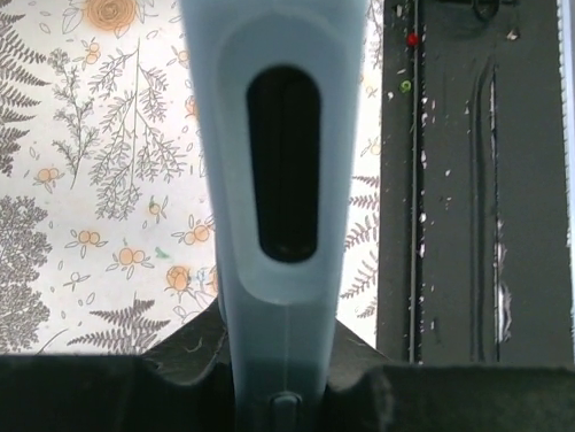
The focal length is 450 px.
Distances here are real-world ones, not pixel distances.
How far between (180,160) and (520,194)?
0.902 feet

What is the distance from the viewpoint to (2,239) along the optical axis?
1.113ft

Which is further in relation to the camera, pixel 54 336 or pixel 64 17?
pixel 64 17

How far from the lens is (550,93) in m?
0.383

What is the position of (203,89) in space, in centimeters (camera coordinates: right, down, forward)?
(-0.8, -1.3, 4.5)

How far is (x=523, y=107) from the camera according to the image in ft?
1.243

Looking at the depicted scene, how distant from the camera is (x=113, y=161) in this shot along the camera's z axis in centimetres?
35.5

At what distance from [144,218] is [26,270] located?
98 mm

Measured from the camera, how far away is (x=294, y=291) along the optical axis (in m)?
0.058

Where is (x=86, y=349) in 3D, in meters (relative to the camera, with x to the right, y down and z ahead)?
(-0.151, 0.100, 0.328)

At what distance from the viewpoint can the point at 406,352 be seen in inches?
13.55

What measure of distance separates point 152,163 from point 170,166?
1.5cm

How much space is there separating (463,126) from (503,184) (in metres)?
0.057

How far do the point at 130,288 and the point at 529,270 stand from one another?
12.26 inches

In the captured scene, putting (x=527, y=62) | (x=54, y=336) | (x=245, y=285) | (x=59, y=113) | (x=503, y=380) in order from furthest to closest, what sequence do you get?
(x=527, y=62), (x=59, y=113), (x=54, y=336), (x=245, y=285), (x=503, y=380)

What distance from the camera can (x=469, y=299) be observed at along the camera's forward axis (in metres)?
0.349

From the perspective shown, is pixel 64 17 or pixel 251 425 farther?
pixel 64 17

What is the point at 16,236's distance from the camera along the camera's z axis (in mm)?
340

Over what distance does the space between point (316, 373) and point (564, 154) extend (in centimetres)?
38.5

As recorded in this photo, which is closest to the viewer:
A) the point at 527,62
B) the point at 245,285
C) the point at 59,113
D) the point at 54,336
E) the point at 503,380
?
the point at 503,380

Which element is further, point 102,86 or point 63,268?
point 102,86

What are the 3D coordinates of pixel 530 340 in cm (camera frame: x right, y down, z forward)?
(18.6, 9.5, 34.3)

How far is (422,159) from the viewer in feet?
1.212
